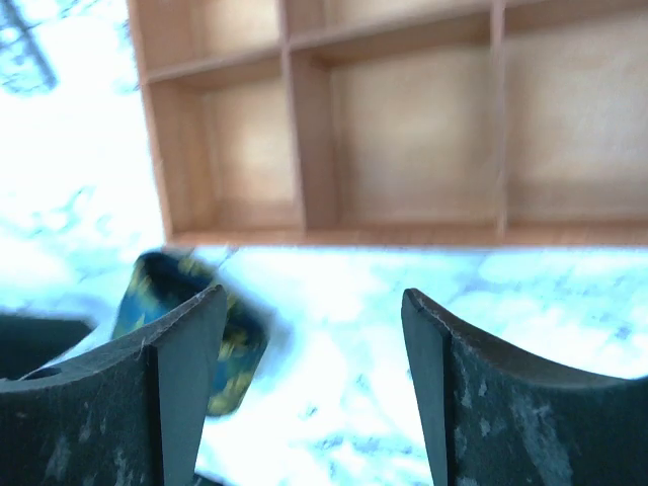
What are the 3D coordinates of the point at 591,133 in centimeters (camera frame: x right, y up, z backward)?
(11.4, 4.9, -16.9)

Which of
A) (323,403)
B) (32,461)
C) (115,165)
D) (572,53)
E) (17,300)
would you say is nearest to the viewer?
(32,461)

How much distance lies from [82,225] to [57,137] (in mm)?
71

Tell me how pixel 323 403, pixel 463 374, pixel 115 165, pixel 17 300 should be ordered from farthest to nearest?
1. pixel 17 300
2. pixel 115 165
3. pixel 323 403
4. pixel 463 374

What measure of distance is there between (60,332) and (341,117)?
0.247 meters

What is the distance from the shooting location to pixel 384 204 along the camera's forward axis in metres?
0.212

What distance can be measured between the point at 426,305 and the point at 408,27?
0.109 meters

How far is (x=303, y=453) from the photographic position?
0.277 metres

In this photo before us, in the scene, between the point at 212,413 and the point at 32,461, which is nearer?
the point at 32,461

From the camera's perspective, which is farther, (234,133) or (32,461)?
(234,133)

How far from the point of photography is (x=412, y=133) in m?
0.198

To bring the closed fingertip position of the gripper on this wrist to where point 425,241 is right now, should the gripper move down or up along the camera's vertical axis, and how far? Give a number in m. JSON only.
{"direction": "up", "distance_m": 0.021}

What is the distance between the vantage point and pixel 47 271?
1.154ft

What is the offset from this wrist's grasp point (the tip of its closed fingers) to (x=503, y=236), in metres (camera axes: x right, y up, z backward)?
(0.074, 0.023, -0.003)

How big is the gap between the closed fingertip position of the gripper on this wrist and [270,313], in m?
0.119

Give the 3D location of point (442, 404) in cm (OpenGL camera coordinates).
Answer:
(2.8, -3.8, -9.5)

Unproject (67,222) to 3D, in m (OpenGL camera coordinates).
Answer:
(-0.216, 0.020, -0.326)

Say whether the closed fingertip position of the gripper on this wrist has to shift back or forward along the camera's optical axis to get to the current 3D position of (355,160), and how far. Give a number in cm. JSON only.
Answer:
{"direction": "forward", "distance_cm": 6.3}

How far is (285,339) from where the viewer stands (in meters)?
0.262

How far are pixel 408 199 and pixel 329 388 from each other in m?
0.132

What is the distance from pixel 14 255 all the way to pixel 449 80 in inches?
15.88

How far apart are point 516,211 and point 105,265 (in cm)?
30.0

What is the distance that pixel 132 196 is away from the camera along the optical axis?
0.289m

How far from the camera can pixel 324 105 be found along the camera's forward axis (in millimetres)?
201

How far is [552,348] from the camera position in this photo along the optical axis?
0.196 meters

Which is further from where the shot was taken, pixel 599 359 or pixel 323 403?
pixel 323 403

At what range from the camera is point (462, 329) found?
99 millimetres
